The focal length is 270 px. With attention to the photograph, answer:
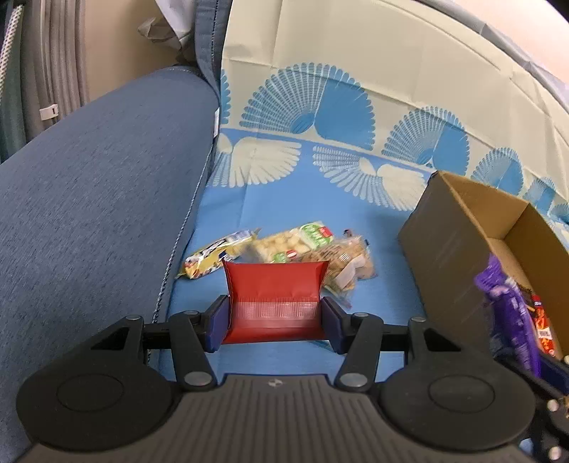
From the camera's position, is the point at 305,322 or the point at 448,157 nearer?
the point at 305,322

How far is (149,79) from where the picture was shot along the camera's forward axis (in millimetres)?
311

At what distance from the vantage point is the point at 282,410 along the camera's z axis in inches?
1.99

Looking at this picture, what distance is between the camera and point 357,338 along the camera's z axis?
0.081 m

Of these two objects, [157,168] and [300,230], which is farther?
[300,230]

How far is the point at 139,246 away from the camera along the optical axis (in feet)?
0.573

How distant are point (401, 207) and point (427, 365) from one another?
1.460 feet

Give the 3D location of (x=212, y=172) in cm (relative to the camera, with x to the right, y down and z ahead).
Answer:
(-11.3, -11.4, 44.3)

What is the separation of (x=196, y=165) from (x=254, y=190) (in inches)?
4.44

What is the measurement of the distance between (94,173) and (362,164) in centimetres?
48.9

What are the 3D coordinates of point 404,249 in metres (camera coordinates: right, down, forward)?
(0.190, 0.016, 0.365)

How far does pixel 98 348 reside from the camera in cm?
6.8

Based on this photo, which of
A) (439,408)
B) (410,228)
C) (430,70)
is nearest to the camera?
(439,408)

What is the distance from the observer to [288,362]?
231 mm

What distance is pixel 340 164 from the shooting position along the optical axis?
0.509 m

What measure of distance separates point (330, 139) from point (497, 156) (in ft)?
1.671

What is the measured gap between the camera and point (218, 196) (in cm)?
39.9
